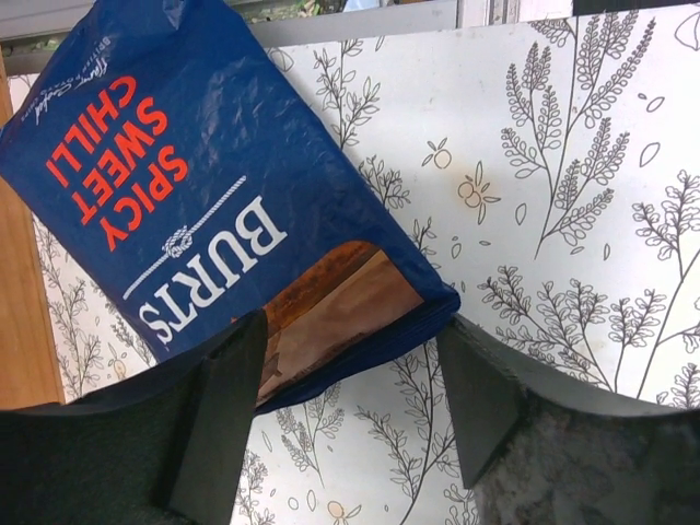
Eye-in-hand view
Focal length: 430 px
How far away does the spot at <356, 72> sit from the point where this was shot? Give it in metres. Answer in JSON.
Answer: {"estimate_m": 0.145}
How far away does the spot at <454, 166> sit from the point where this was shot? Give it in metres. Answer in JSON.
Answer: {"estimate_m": 0.140}
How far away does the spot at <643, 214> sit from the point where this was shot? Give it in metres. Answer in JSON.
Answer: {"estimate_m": 0.123}
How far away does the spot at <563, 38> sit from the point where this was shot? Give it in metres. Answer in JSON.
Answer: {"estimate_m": 0.121}
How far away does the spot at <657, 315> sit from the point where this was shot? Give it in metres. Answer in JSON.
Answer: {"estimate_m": 0.127}
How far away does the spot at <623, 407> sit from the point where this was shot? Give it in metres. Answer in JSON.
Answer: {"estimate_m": 0.063}
